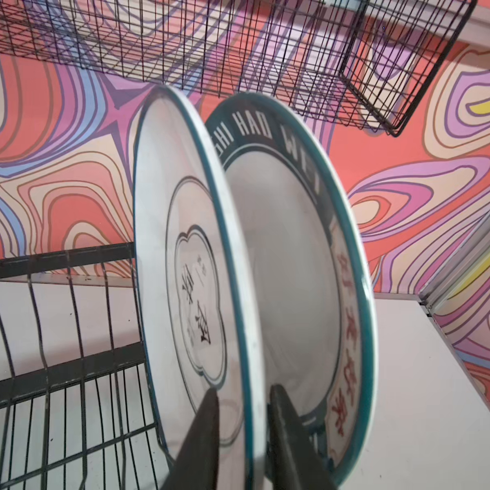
Gripper needs to go left or right to reach the cloud-outline plate seen at x=187, y=276?
Left.
How far away from the viewer does the cloud-outline plate seen at x=187, y=276 sit?
16.8 cm.
